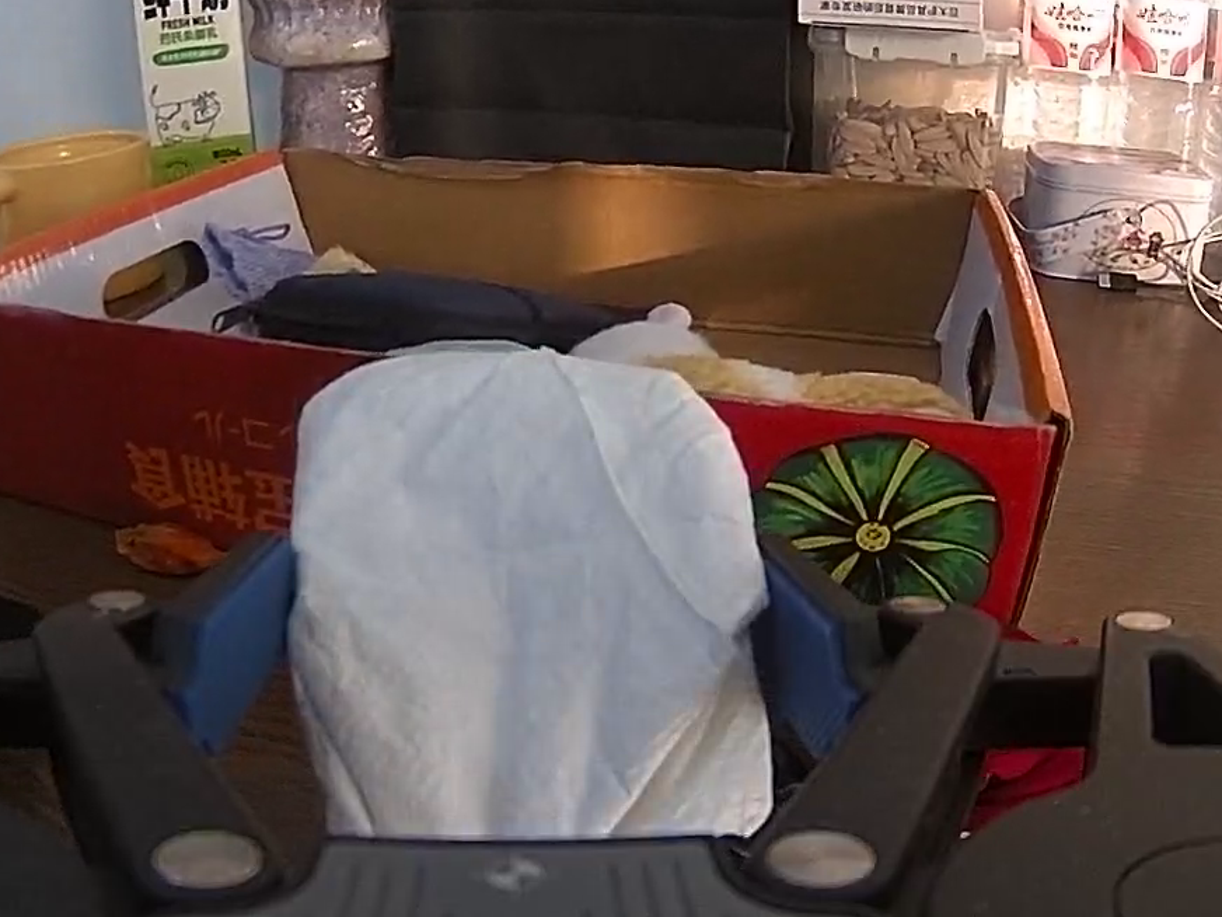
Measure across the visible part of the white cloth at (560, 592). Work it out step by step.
Actual size ≈ 5.8 cm
Endpoints: (296, 600), (764, 587)
Size in the image = √((764 − 296)² + (600 − 587)²) = 468 px
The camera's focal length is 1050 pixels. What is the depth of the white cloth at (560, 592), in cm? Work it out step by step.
Depth = focal length × actual size ÷ size in the image = 1050 × 5.8 ÷ 468 = 13.0 cm
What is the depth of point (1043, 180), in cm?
51.1
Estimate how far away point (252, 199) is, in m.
0.469
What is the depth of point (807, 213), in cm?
41.9
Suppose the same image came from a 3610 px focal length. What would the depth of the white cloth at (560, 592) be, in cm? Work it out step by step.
Depth = focal length × actual size ÷ size in the image = 3610 × 5.8 ÷ 468 = 44.7 cm
